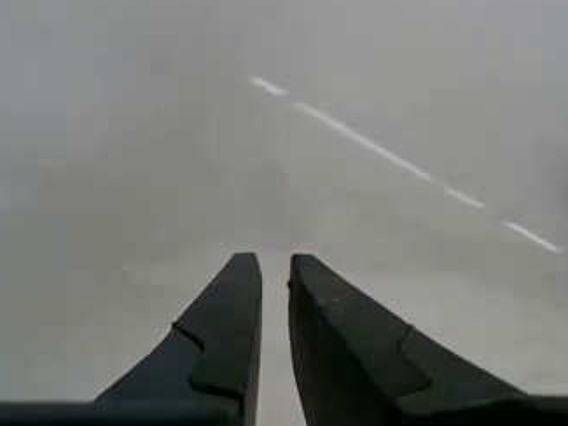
Q1. So how far away from us is the spot at pixel (196, 276) in this picture? Measure in mm. No need to be exact. Digits only.
A1. 217

Q2. Compute the depth of the spot at pixel (98, 121) in camera coordinates. Measure in mm. No need to be exact. Digits only.
A2. 202

Q3. depth from camera for the spot at pixel (243, 7)
Measure in mm. No need to be exact. Digits only.
A3. 209

